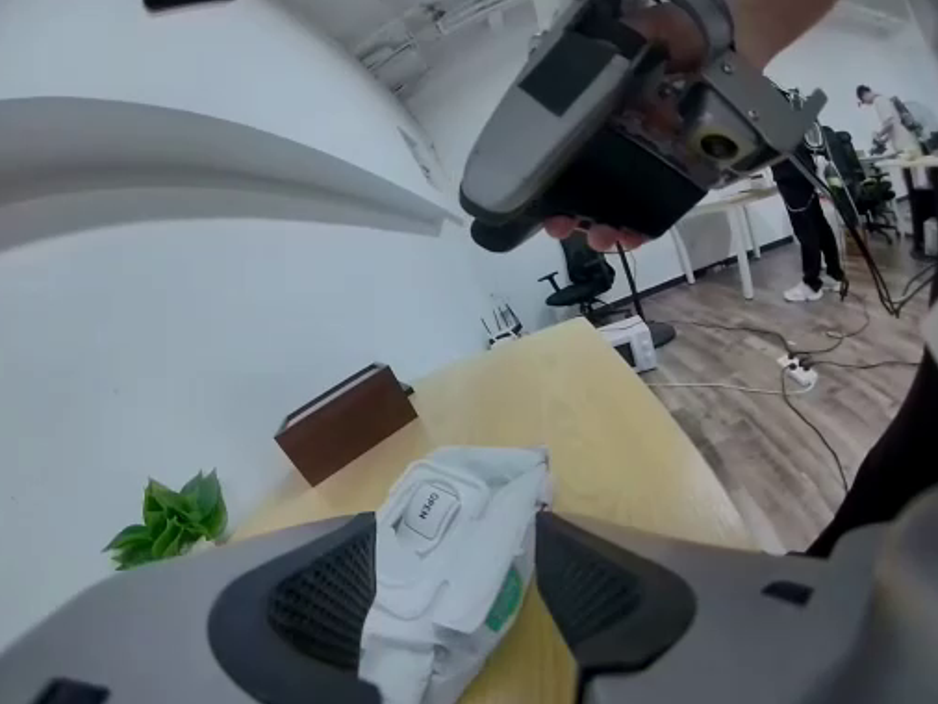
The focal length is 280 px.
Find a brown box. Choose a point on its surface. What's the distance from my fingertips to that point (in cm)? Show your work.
Where the fingertips would meet: pixel (483, 504), depth: about 11.0 cm
Brown box: pixel (354, 415), depth: about 40.7 cm
Forward = object depth - fingertip depth = 40.7 - 11.0 = 29.7 cm
Right of the fingertips: about -17.4 cm
Down from the fingertips: about 0.7 cm
Distance = sqrt(forward^2 + right^2 + down^2) = sqrt(29.7^2 + (-17.4)^2 + 0.7^2) = 34.4 cm
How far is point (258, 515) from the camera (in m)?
0.37
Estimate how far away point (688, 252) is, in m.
2.33
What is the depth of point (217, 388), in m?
0.42
